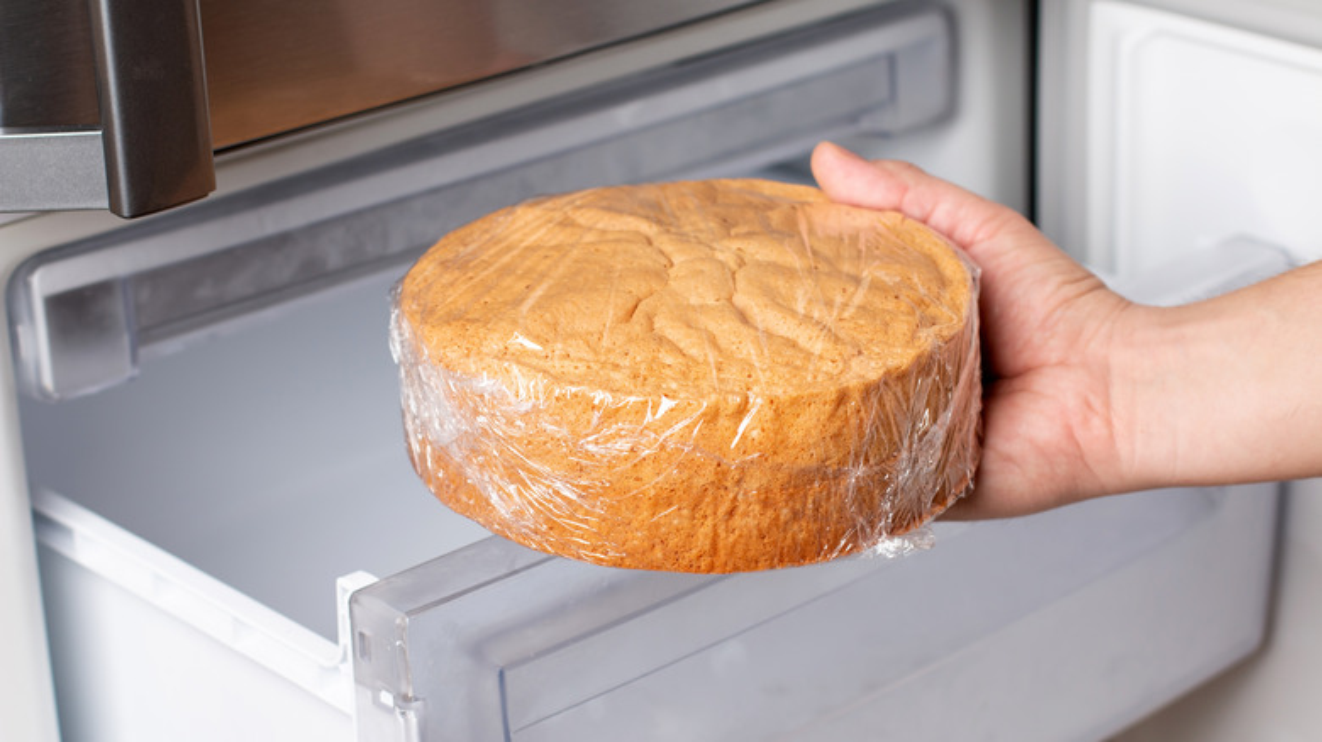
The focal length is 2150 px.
<question>How big is the golden brown cake crust along its longest side (mm)? Just the number.</question>
<answer>200</answer>
